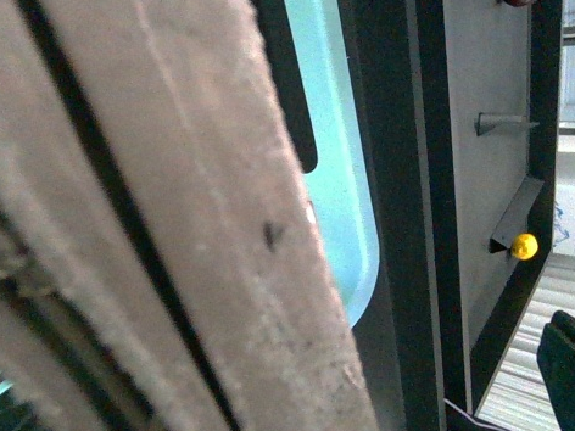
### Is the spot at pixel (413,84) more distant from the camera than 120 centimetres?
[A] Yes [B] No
B

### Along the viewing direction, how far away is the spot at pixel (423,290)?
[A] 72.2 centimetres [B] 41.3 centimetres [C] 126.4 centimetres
A

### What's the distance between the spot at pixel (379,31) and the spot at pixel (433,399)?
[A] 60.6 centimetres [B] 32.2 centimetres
A

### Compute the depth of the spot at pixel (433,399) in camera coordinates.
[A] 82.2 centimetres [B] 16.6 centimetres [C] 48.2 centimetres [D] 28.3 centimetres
A

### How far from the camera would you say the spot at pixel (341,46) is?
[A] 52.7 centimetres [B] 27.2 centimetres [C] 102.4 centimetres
B

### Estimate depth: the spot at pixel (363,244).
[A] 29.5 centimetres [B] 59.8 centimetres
A

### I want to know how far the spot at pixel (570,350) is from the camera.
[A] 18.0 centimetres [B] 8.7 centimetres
B

